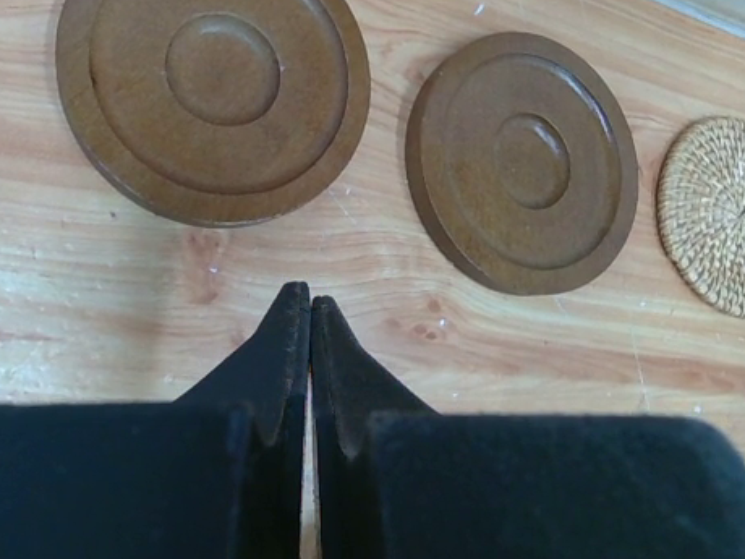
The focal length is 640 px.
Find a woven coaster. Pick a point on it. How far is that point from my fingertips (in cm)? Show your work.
Where the fingertips would meet: at (309, 306), depth ~ 14.9 cm
Woven coaster: at (732, 213), depth ~ 30.1 cm
Forward = object depth - fingertip depth = 30.1 - 14.9 = 15.2 cm
Right of the fingertips ~ 20.3 cm
Down from the fingertips ~ -2.6 cm
Total distance = sqrt(forward**2 + right**2 + down**2) = sqrt(15.2**2 + 20.3**2 + (-2.6)**2) = 25.5 cm
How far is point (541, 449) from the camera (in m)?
0.033
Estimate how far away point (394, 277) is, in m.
0.242
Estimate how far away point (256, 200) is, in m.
0.216
